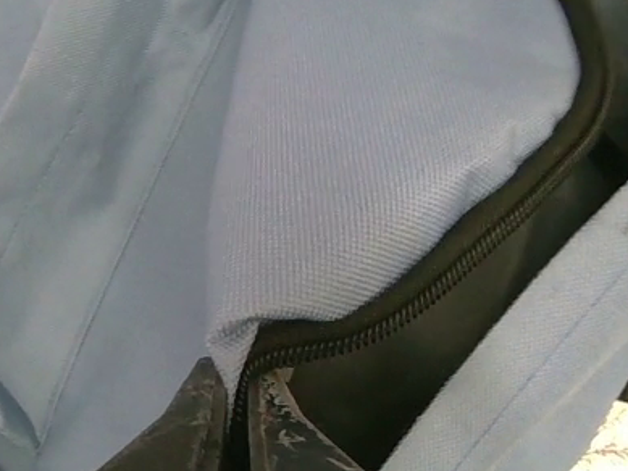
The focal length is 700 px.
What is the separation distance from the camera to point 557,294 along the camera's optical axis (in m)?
0.151

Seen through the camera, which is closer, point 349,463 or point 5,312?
point 349,463

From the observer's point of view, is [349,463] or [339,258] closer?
[349,463]

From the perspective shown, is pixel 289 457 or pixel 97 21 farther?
pixel 97 21

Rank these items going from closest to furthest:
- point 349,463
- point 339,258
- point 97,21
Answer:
point 349,463, point 339,258, point 97,21

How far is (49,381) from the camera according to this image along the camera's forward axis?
10.36 inches

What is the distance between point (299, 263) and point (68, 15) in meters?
0.167

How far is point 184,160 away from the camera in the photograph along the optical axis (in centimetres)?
26.7

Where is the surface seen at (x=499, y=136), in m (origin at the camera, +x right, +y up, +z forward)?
(0.038, 0.020, 0.149)

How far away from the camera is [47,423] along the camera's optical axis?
0.263m

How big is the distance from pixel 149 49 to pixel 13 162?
6.7cm

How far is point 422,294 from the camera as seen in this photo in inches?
5.34

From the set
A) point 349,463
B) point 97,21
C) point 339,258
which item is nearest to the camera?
point 349,463

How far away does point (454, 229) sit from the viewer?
14.1 cm

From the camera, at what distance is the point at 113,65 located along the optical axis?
0.260m

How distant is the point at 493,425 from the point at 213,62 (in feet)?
0.584

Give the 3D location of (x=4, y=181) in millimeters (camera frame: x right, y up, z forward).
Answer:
(-118, 21, 256)

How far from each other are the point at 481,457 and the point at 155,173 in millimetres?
169

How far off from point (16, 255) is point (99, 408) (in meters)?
0.069

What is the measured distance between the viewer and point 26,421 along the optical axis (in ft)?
0.870

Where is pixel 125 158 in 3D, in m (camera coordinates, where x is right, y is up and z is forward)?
(-0.074, 0.030, 0.267)

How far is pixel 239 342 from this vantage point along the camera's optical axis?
12.5cm

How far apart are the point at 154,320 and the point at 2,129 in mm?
90
